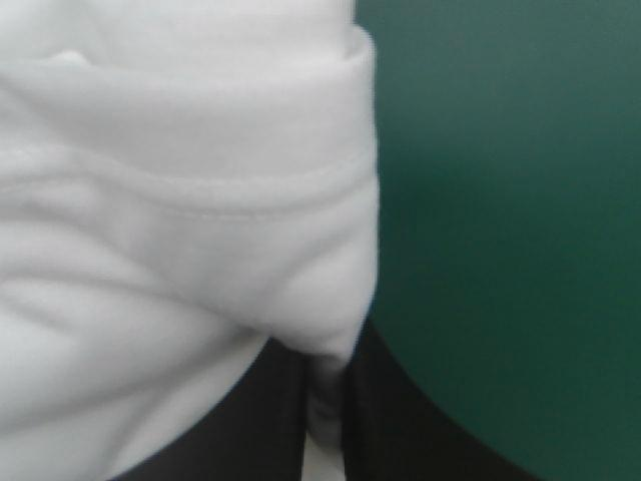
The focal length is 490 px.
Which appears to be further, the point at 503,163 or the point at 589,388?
the point at 589,388

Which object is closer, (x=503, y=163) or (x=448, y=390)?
(x=503, y=163)

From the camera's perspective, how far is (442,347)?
0.17m

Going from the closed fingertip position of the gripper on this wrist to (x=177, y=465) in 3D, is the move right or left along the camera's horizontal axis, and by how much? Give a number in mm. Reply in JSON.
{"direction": "left", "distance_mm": 19}

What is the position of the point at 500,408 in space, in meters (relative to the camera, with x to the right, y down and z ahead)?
(0.063, 0.067, 0.175)

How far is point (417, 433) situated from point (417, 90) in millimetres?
93

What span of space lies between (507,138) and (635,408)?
0.11m

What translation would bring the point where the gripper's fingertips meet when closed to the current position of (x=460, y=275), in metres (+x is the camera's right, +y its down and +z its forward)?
(0.043, -0.014, 0.034)

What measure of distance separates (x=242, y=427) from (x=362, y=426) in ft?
0.06

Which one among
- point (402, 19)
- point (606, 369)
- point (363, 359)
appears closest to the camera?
point (363, 359)

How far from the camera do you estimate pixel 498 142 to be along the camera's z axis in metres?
0.14

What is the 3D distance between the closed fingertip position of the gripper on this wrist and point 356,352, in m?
0.03

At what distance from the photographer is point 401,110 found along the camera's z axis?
0.452ft

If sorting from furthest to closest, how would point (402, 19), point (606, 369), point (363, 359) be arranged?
point (606, 369)
point (402, 19)
point (363, 359)

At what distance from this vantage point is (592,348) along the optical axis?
0.17 meters

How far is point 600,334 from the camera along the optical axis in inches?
6.48

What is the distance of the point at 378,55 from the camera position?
13.3cm

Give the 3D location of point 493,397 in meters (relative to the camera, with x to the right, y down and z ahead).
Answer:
(0.060, 0.063, 0.173)

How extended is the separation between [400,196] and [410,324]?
0.04 m

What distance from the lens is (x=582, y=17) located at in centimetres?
13.0

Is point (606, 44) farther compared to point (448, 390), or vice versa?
point (448, 390)

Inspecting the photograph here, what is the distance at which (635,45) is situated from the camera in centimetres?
13.3

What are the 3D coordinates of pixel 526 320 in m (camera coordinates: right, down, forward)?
(0.067, 0.034, 0.162)

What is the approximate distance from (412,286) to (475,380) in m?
0.04

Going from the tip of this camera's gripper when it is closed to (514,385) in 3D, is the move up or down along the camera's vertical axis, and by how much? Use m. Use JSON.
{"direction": "down", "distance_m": 0.026}

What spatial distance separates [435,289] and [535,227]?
1.39 inches

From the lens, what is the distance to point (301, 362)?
0.307ft
